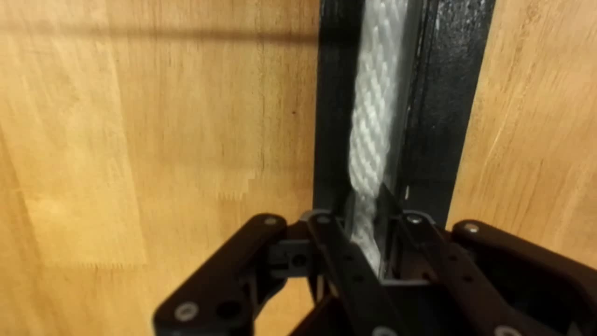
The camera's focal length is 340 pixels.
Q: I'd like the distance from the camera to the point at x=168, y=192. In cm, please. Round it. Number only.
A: 23
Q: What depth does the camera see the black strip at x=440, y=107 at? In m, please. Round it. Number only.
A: 0.15
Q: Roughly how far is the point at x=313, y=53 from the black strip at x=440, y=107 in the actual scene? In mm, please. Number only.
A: 82
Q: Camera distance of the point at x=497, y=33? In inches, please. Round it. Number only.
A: 8
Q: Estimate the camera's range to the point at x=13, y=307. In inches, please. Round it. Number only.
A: 11
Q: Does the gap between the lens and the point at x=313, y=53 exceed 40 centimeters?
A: No
